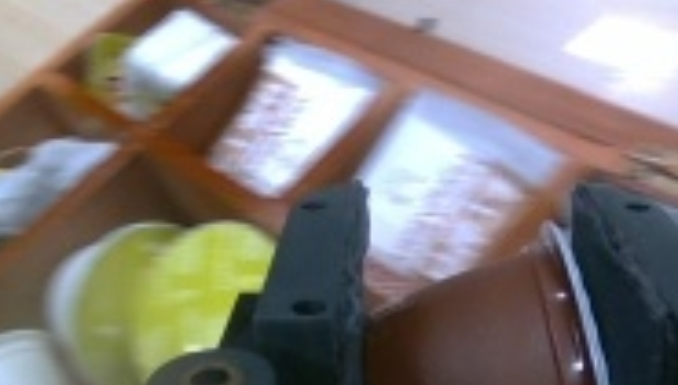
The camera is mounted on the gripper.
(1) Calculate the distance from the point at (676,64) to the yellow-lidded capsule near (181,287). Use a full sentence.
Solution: The distance separating the point at (676,64) and the yellow-lidded capsule near (181,287) is roughly 0.192 m.
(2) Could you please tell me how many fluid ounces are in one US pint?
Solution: 16 US fluid ounces
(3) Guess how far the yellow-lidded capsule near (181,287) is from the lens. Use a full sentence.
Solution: The yellow-lidded capsule near (181,287) appears at a camera distance of 0.235 m.
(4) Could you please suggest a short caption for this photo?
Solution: Gripper above a compartmented wooden box
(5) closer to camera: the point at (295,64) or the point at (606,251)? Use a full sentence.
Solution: Of the point at (295,64) and the point at (606,251), the camera is closer to the point at (606,251).
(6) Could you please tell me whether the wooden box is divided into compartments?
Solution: Yes, it has several compartments.
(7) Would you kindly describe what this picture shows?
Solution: A dark gripper holds a brown capsule-like container over a wooden box whose compartments hold white packets and yellow-lidded containers.
